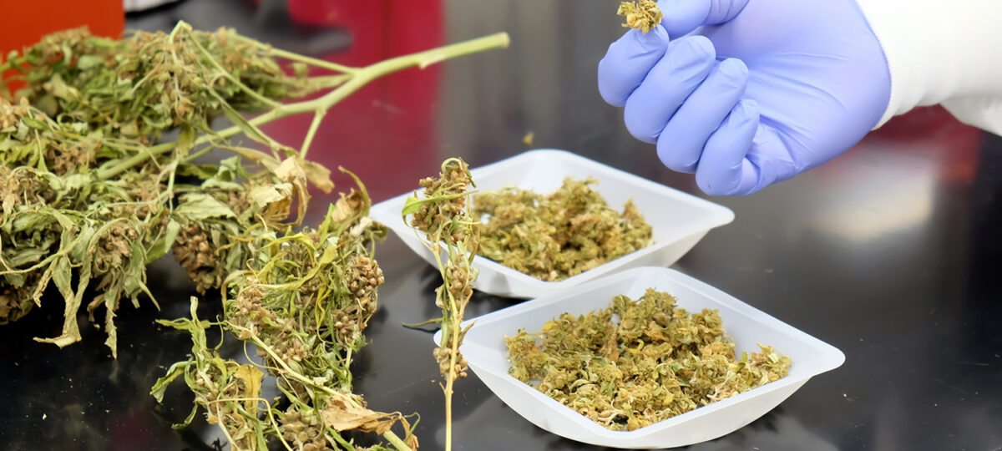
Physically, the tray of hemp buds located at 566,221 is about 116 millimetres in length.
